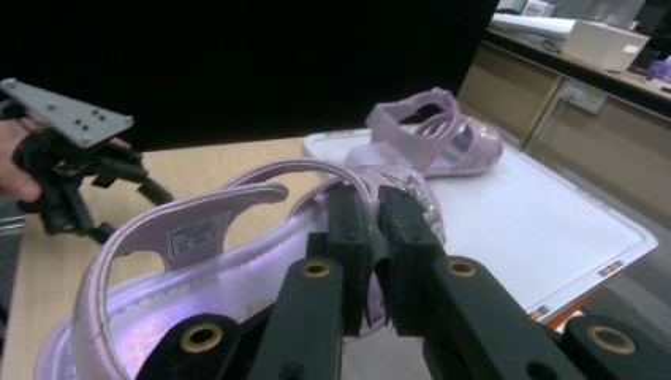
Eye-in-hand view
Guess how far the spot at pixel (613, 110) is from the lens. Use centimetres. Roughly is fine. 139 centimetres.
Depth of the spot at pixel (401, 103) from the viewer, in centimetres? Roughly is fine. 30 centimetres.
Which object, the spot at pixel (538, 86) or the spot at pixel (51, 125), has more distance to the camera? The spot at pixel (538, 86).
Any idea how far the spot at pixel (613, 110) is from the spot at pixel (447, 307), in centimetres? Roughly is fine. 177 centimetres.
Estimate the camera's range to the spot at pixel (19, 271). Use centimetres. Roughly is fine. 35 centimetres.
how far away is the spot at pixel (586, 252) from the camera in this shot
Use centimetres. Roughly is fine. 28 centimetres.
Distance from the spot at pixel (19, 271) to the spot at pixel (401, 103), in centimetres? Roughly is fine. 41 centimetres.
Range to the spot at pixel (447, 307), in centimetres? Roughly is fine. 7 centimetres.
